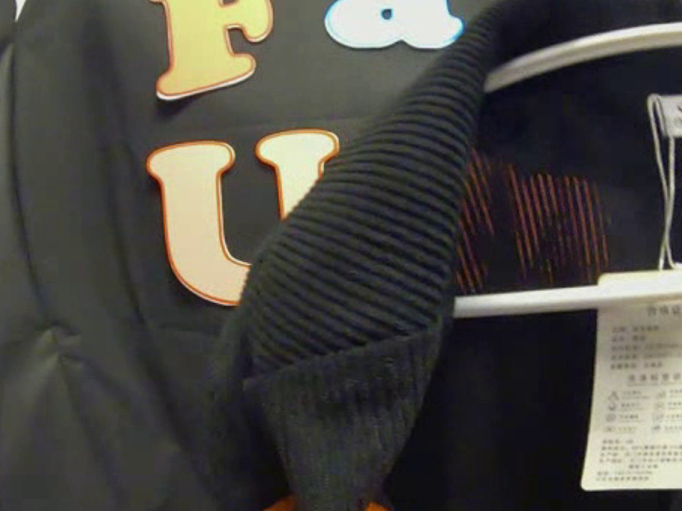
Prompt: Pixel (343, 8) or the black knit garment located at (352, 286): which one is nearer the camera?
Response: The black knit garment located at (352, 286).

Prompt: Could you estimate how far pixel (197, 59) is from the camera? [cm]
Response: Approx. 82.8 cm.

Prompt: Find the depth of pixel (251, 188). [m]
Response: Approx. 0.834 m.

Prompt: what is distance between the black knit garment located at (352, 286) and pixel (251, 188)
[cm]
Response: Approx. 75.5 cm.

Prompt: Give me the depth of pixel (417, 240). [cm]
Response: Approx. 11.2 cm.

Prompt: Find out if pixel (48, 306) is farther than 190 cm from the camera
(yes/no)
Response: No.

